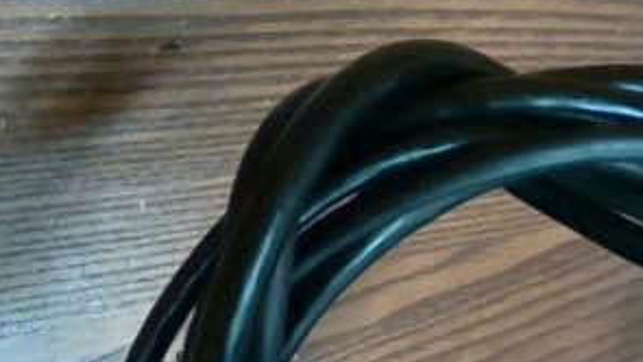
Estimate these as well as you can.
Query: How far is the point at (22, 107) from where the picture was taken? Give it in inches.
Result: 5.7
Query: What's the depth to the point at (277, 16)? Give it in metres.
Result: 0.168
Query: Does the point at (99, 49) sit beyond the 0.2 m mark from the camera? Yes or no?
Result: No
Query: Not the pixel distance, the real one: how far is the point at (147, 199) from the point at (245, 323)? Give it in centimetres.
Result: 10.3
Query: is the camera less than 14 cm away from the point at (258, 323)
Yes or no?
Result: Yes
